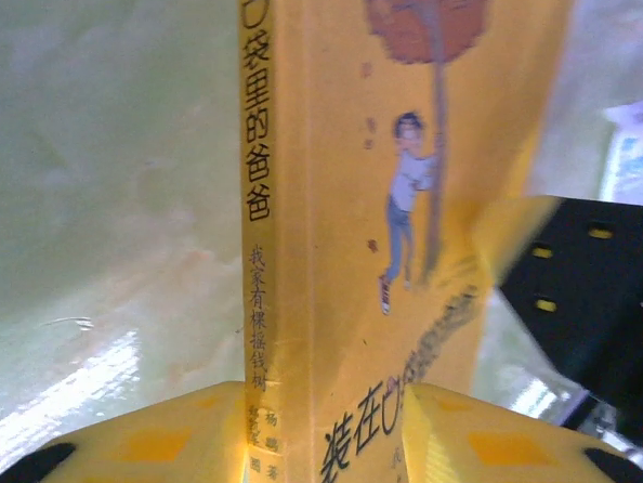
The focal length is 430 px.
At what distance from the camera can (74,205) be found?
0.103 meters

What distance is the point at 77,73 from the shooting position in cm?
9.6

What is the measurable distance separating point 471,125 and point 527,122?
0.179ft

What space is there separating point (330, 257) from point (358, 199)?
0.019 meters

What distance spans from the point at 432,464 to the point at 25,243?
0.328 ft

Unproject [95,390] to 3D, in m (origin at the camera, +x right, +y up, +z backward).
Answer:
(-0.063, -0.042, -0.118)

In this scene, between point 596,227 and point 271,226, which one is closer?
point 271,226

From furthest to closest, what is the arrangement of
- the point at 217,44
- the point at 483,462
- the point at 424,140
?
the point at 424,140, the point at 217,44, the point at 483,462

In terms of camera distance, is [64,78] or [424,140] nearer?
[64,78]

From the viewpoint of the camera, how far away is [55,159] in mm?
98

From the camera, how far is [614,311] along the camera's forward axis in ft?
0.403

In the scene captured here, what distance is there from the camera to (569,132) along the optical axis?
8.90 inches

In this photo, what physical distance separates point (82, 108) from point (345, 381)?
0.098 meters

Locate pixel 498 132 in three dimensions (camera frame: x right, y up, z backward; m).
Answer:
(0.078, 0.048, -0.186)

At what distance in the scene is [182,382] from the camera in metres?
0.134

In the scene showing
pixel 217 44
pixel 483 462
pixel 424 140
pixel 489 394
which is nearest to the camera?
pixel 483 462

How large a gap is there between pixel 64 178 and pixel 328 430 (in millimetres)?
93

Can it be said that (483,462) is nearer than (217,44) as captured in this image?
Yes

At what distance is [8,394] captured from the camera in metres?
0.106

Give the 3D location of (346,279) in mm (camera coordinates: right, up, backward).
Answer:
(7, -11, -122)

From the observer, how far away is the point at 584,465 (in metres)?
0.059

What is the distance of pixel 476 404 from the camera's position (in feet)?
0.256

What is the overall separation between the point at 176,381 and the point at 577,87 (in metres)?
0.233
